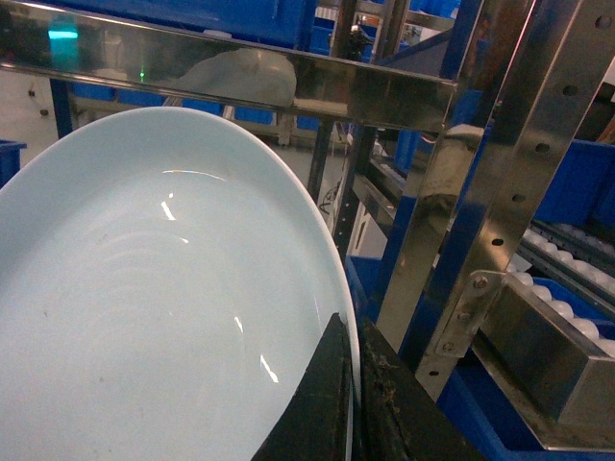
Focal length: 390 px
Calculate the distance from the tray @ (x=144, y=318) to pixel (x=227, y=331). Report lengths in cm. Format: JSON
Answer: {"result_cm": 3.2}
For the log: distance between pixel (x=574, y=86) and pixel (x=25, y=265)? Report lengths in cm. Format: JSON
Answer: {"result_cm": 39.2}
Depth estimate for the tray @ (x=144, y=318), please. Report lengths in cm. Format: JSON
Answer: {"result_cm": 13.2}
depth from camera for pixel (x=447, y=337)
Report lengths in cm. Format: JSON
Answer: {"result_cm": 45.6}
